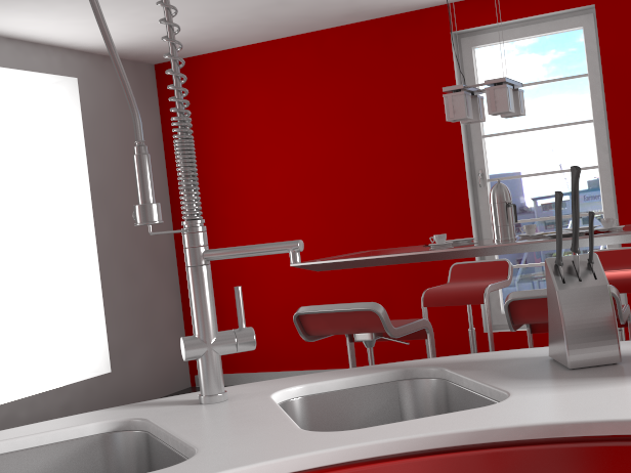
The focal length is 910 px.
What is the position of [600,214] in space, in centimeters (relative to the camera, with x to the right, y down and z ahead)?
(191, -15, 594)

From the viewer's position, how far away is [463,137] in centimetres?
626

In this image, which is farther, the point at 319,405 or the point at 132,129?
the point at 132,129

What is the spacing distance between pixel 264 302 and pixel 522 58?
8.75 ft

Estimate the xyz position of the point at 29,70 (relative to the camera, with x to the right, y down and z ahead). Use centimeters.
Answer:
(-189, -110, 621)

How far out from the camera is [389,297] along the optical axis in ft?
21.5

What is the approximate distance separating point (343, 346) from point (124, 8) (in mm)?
2832

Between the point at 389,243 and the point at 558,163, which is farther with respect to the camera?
the point at 389,243

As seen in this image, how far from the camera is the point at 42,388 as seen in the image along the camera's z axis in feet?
20.4

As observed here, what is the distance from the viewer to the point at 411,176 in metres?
6.43

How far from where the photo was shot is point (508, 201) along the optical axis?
4091mm

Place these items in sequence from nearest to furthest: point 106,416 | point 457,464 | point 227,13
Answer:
point 457,464 → point 106,416 → point 227,13

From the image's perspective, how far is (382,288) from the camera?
659cm

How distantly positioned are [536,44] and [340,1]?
1.37 metres

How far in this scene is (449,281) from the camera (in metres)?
5.34

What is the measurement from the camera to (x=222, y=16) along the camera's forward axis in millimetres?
6027

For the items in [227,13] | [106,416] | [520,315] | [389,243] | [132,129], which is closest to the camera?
[106,416]

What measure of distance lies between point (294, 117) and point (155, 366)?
2.17 m

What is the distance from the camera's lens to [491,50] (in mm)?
6228

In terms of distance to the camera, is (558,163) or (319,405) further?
(558,163)

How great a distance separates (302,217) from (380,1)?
5.71 feet

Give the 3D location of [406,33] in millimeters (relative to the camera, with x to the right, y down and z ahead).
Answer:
(641, -1439, 6382)

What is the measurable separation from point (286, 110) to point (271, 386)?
536cm
